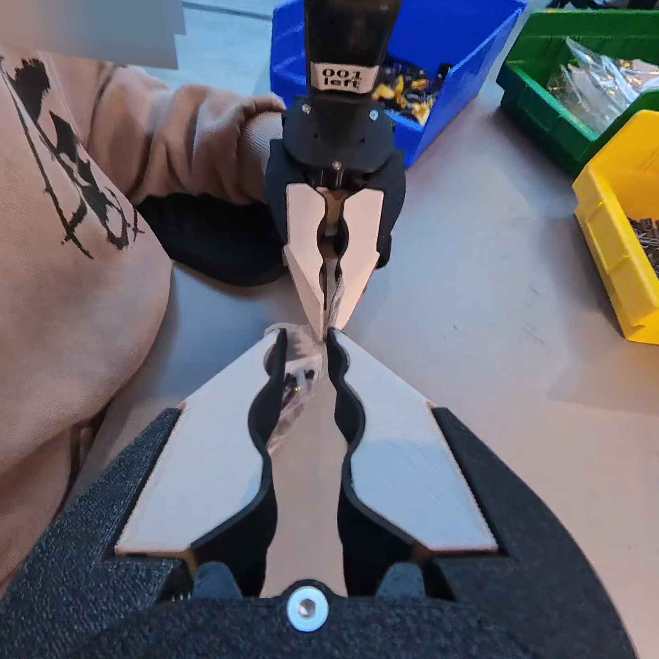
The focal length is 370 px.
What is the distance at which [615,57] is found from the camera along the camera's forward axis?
2.006 feet

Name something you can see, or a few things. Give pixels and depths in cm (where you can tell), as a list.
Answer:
- blue bin (457, 51)
- green bin (538, 89): 52.9 cm
- yellow bin (604, 241): 38.1 cm
- bag (300, 374): 23.7 cm

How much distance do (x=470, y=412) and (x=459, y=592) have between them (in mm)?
252

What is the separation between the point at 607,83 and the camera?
502 mm

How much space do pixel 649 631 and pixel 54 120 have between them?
1.630ft

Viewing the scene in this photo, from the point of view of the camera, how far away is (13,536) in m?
0.17

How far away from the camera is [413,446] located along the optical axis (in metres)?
0.08

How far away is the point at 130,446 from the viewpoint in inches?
3.08

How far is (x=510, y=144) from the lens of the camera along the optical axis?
1.796 feet

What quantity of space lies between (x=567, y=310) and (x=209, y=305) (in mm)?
335

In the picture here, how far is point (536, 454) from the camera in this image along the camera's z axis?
0.27 meters

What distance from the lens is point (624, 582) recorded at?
22.5cm

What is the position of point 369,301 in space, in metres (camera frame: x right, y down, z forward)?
(0.036, -0.022, 0.345)

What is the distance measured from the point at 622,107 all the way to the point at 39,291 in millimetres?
630

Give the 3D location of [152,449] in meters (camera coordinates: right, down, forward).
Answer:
(-0.040, 0.027, 0.077)
